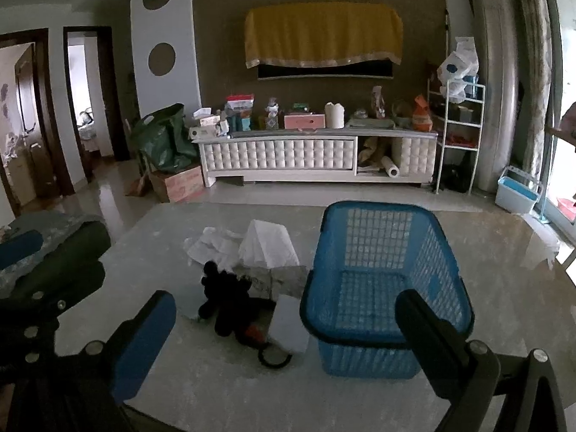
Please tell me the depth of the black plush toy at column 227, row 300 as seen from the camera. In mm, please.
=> About 314 millimeters
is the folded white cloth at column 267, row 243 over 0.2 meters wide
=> No
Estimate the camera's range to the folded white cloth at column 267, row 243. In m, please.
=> About 0.442 meters
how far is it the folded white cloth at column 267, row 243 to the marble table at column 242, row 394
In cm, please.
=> About 25.6 centimeters
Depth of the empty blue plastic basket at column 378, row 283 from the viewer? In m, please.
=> About 0.378 meters
